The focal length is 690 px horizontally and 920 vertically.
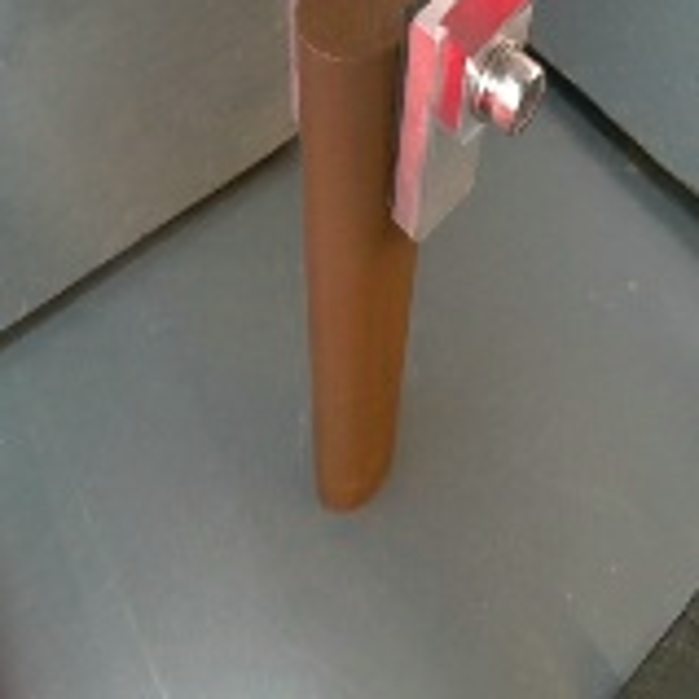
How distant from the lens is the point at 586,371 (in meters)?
0.261

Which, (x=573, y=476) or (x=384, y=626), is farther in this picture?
(x=573, y=476)

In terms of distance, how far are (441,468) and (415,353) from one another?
3.7 centimetres

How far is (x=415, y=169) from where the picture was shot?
4.95 inches

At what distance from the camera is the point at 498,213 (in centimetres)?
29.4

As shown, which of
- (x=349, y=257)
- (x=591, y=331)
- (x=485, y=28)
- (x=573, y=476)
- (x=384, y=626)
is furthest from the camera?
(x=591, y=331)

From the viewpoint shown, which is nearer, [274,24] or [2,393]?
[2,393]

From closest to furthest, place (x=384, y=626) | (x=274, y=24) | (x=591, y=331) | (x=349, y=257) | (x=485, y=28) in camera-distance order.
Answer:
(x=485, y=28), (x=349, y=257), (x=384, y=626), (x=591, y=331), (x=274, y=24)

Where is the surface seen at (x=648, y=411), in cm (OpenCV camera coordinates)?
(10.9, 1.6, 25.3)

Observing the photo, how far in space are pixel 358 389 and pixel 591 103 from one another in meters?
0.200

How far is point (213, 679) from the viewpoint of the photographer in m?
0.216

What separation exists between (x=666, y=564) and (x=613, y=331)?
0.069 m

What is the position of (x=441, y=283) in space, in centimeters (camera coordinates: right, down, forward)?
(3.7, -2.0, 27.9)

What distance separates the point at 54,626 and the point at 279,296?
0.119 m

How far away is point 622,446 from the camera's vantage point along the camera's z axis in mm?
248

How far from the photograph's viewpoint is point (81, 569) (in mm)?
231

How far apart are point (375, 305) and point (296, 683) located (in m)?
0.102

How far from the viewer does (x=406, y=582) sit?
228mm

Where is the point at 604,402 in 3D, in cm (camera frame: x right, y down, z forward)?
(9.3, 1.4, 25.6)

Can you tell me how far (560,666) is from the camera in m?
0.217

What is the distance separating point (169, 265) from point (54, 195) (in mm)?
49

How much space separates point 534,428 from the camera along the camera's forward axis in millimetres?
251

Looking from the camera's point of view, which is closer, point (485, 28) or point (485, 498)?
point (485, 28)
